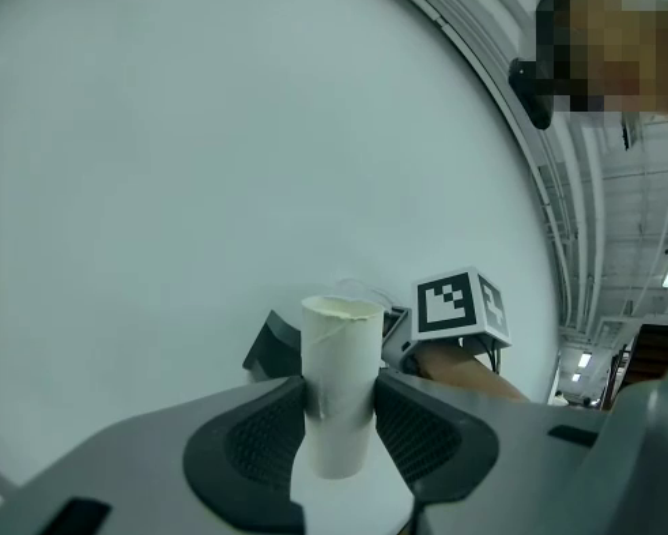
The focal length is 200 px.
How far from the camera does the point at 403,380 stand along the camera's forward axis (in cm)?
8.0

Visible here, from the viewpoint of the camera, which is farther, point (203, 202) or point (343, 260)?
point (343, 260)

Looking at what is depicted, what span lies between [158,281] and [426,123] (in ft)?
2.26

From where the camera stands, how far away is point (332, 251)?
33.5 centimetres

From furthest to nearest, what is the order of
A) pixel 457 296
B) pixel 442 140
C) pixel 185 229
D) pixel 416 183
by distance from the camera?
pixel 442 140
pixel 416 183
pixel 185 229
pixel 457 296

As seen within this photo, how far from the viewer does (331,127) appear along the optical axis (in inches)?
13.39

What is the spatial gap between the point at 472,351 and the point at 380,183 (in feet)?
1.09

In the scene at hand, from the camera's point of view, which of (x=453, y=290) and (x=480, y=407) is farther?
(x=453, y=290)

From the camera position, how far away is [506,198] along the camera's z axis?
743mm

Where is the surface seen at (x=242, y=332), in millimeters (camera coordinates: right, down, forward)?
(-128, 91, 266)

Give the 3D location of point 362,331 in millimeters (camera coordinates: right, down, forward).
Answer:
(12, 27, 82)

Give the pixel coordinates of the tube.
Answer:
(342, 372)

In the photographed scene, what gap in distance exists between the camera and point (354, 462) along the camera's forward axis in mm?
87

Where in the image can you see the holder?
(268, 345)

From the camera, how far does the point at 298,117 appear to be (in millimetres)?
312

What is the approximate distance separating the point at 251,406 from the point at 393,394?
0.06 metres

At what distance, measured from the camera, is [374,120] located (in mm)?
390

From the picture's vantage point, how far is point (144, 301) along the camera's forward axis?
207 mm

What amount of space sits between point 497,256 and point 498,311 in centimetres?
66.2
